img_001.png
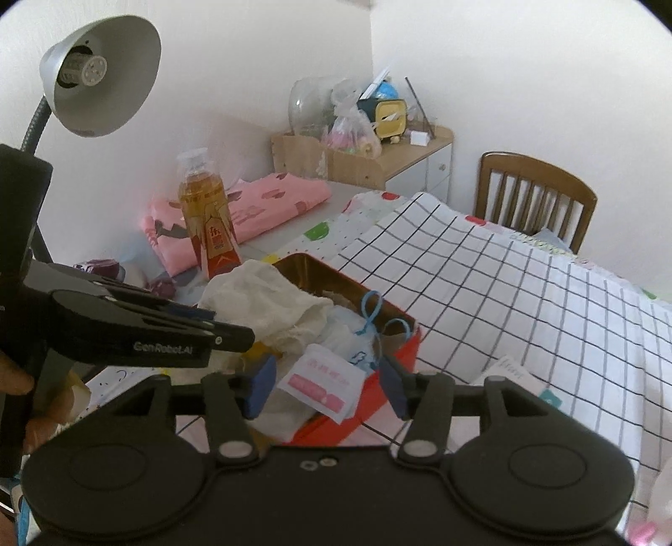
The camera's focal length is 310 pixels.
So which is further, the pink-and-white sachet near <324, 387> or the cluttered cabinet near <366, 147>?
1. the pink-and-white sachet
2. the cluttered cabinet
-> 2. the cluttered cabinet
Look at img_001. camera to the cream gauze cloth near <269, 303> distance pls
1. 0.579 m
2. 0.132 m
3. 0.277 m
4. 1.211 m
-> 3. 0.277 m
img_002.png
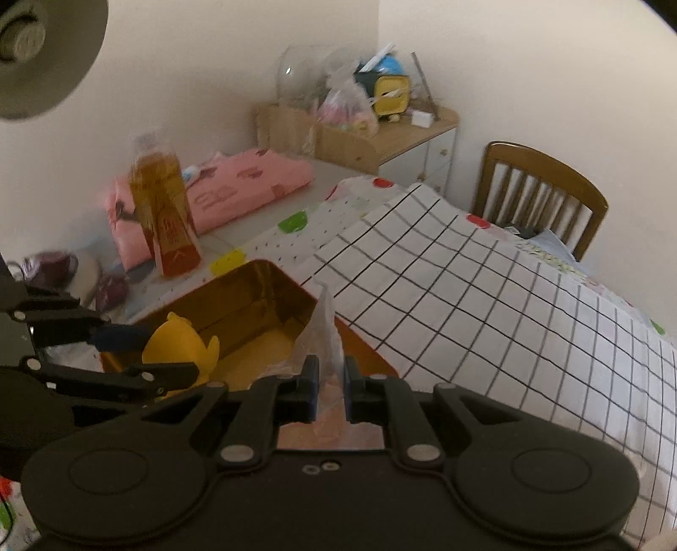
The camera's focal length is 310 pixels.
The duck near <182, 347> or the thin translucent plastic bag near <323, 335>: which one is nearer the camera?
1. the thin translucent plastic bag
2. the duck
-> 1. the thin translucent plastic bag
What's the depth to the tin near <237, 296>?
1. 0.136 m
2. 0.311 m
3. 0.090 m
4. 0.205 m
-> 2. 0.311 m
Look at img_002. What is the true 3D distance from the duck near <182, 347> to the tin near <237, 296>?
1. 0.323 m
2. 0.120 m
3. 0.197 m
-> 2. 0.120 m
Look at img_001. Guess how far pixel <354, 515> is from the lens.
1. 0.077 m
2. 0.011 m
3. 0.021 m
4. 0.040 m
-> 4. 0.040 m
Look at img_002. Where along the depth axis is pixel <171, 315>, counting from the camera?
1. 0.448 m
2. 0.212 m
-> 2. 0.212 m
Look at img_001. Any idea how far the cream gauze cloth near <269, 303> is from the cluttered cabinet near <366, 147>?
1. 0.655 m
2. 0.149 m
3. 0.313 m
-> 1. 0.655 m
